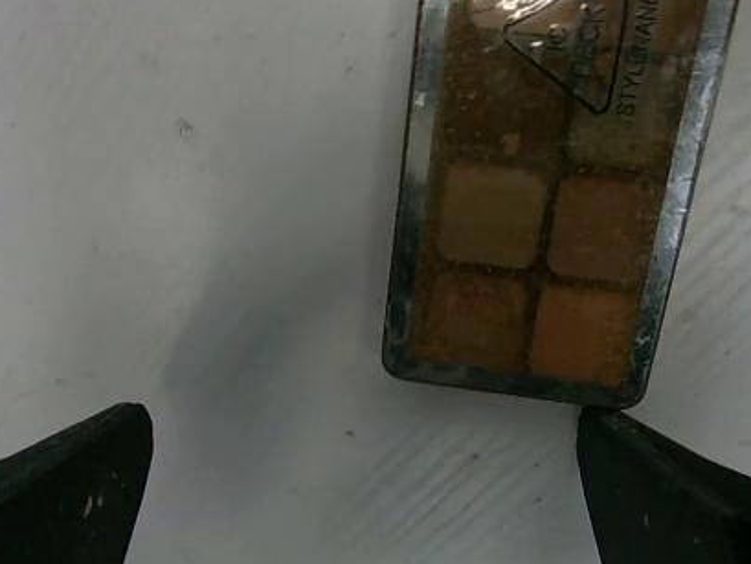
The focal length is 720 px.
Centering the tool tip on the palette located at [575, 22] calls for a sideways translation of 1.5 in to the right.
In camera coordinates, the palette located at [575, 22] has a depth of 4.8 in.
